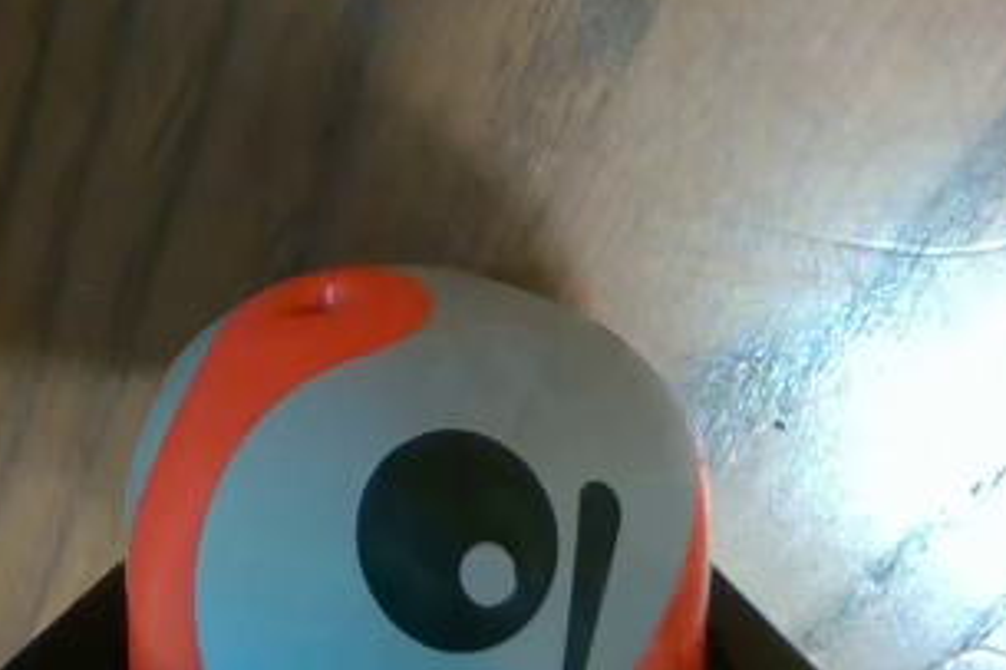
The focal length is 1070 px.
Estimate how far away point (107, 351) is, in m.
0.120
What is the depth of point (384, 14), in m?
0.107
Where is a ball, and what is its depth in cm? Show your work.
Position in the image: (417, 483)
Endpoints: (130, 549), (707, 549)
Span in pixels = 707 - 130 = 577 px
Real span ≈ 4.1 cm
Distance = focal length · real span / span in pixels = 1070 · 4.1 / 577 = 7.6 cm
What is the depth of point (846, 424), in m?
0.114
